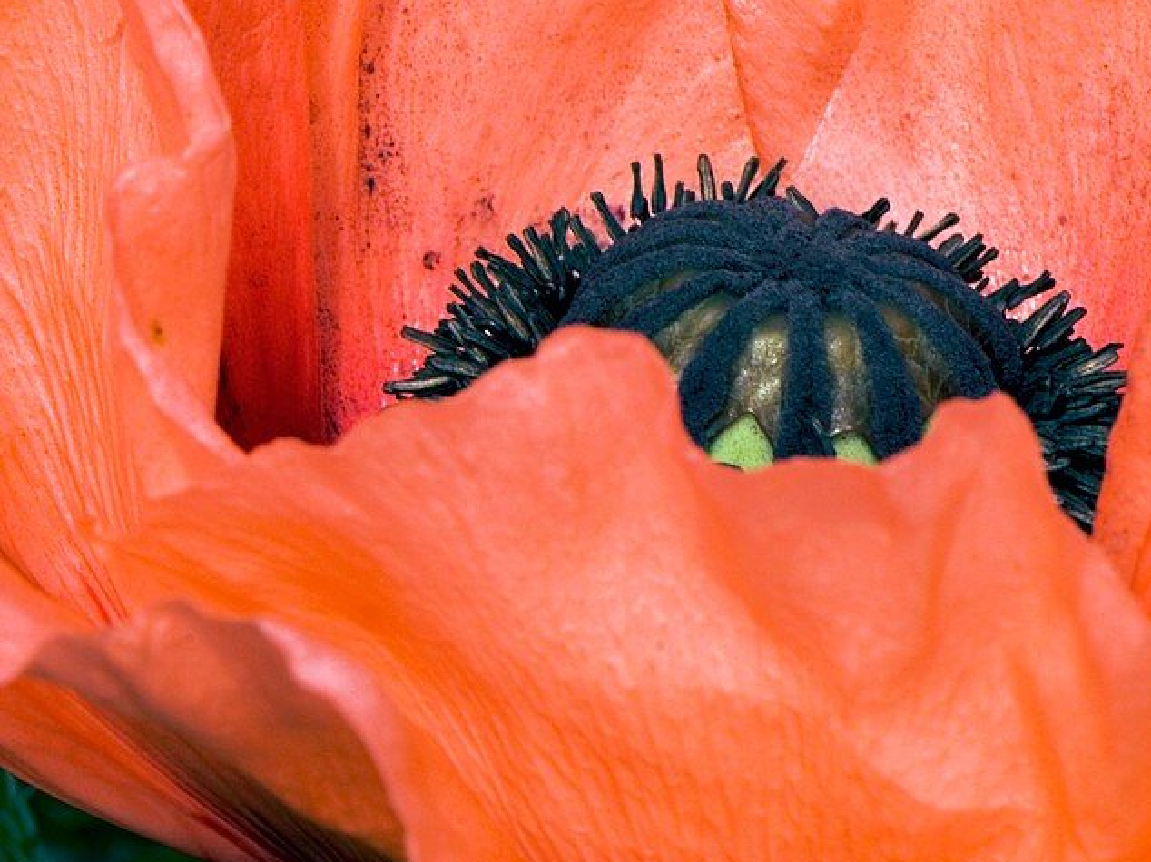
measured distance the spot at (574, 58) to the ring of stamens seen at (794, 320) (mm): 53
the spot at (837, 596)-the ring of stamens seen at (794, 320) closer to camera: spot at (837, 596)
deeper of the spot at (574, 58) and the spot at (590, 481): spot at (574, 58)
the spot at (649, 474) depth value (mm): 188
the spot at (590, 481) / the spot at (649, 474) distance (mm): 3
